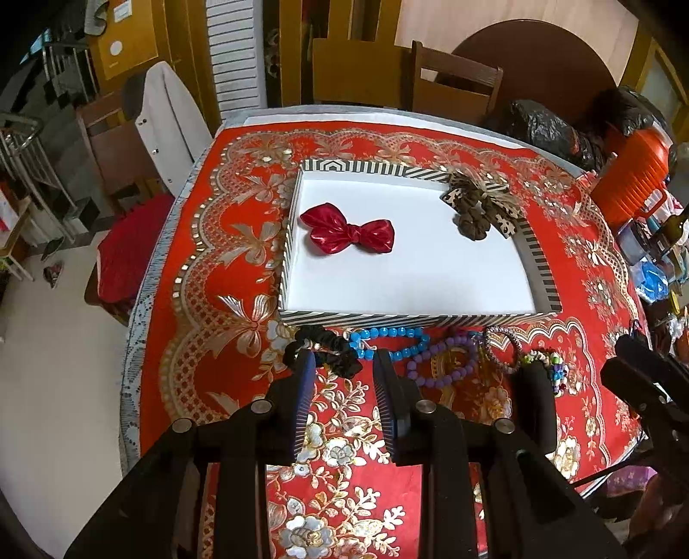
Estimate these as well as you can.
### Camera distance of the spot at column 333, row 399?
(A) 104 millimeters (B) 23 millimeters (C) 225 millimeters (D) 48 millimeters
(C) 225 millimeters

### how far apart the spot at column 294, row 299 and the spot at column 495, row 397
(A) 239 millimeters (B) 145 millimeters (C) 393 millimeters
(A) 239 millimeters

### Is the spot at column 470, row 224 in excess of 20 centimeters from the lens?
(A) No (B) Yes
(B) Yes

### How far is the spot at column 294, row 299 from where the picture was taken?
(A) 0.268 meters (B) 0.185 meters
(A) 0.268 meters

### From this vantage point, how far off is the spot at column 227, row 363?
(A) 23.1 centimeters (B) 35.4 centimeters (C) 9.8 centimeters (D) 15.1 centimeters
(A) 23.1 centimeters

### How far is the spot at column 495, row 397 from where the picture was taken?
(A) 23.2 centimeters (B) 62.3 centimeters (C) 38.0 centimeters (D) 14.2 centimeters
(A) 23.2 centimeters

